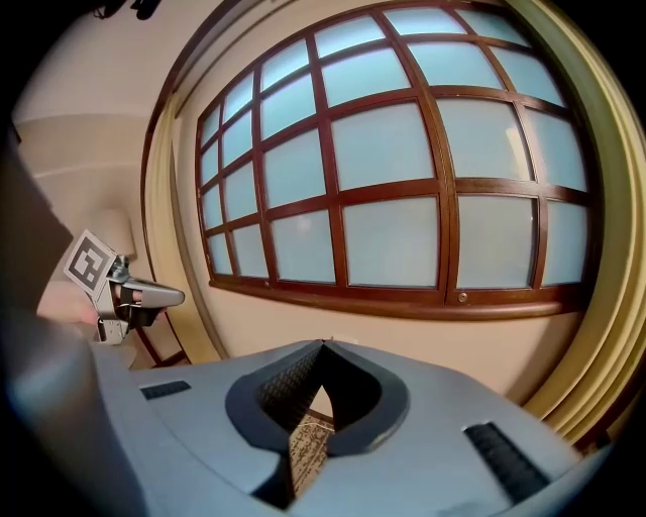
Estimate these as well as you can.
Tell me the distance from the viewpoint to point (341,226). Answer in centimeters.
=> 39.3
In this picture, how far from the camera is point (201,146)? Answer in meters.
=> 0.686
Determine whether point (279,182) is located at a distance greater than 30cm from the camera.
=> Yes.
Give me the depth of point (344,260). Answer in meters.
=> 0.408
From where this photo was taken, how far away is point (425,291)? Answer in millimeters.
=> 321
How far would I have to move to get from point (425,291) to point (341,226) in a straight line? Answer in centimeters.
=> 26.3
